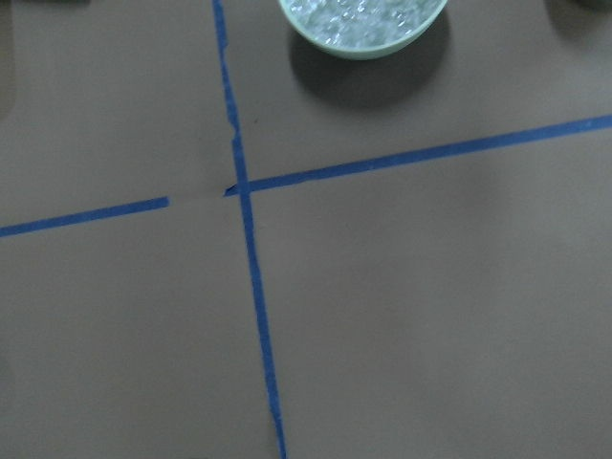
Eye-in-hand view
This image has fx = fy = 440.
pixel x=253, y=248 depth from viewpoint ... 38.7 cm
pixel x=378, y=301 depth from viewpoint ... 36.4 cm
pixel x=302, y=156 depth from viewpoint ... 38.2 cm
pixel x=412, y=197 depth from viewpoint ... 36.3 cm
